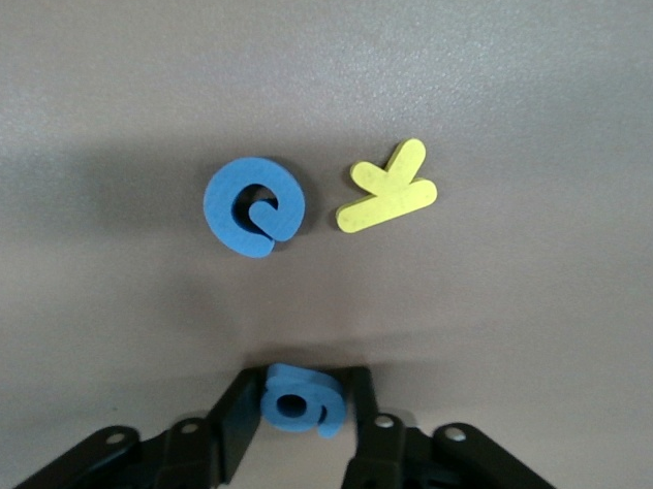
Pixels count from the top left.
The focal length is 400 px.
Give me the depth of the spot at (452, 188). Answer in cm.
13.5 cm
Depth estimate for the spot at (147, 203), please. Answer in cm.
13.4 cm
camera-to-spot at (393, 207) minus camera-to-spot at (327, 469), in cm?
-3.6 cm
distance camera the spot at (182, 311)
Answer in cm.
14.4 cm
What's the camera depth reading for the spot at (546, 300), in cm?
14.7 cm
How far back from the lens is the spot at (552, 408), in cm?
15.9 cm
